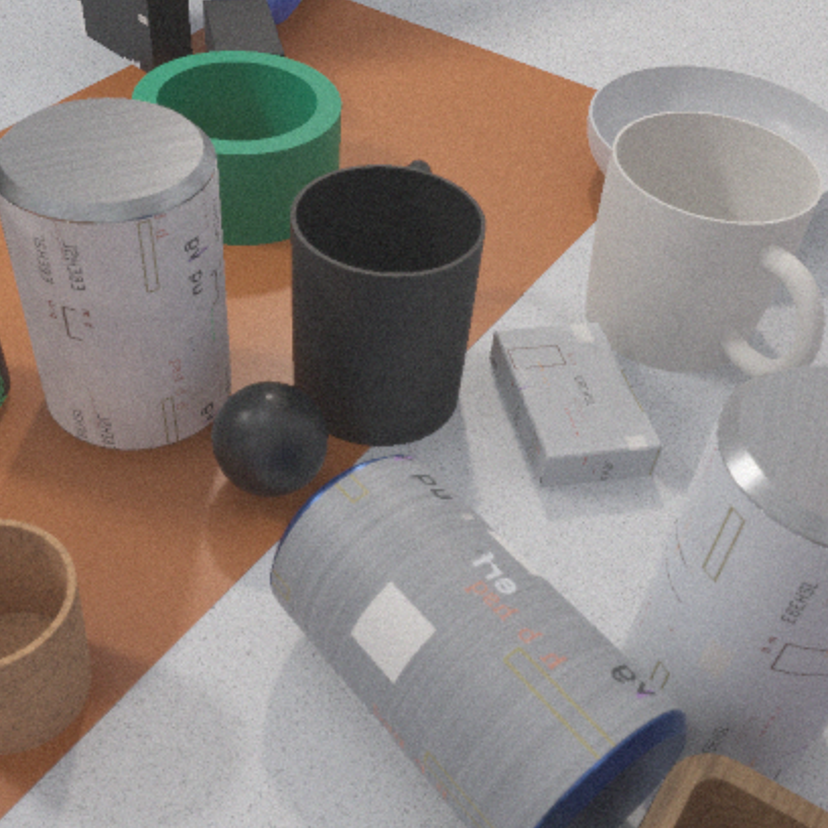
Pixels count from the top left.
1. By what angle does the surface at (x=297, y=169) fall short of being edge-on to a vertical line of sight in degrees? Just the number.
0
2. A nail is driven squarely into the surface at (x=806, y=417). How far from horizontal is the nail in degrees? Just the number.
90
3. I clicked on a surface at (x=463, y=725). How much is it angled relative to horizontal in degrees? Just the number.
51
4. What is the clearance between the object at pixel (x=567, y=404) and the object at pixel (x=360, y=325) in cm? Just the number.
1.7
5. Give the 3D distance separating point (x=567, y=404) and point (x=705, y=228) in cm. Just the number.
8.5
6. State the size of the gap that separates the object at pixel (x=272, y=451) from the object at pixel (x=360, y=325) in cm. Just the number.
1.1
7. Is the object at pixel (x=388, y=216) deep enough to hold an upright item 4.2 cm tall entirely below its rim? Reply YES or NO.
YES.
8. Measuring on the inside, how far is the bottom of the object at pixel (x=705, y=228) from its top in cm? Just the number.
7.7
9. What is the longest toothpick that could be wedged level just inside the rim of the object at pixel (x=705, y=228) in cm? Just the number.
8.3
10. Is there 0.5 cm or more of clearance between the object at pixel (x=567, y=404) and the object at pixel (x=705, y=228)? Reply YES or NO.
YES.
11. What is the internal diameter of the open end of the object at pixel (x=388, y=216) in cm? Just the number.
6.7
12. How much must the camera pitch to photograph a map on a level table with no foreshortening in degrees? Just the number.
47
